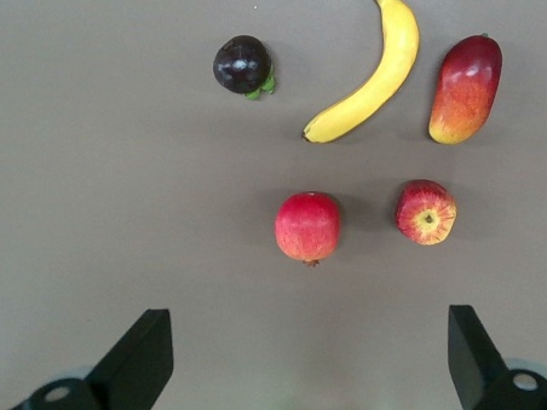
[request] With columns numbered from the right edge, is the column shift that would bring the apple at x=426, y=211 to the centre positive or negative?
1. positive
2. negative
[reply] 1
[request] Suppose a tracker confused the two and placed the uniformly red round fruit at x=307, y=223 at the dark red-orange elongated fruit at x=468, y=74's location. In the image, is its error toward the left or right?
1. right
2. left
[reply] 1
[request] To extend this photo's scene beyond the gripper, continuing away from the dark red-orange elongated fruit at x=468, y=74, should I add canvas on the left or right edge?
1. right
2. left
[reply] 2
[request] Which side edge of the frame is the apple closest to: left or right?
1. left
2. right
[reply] 2
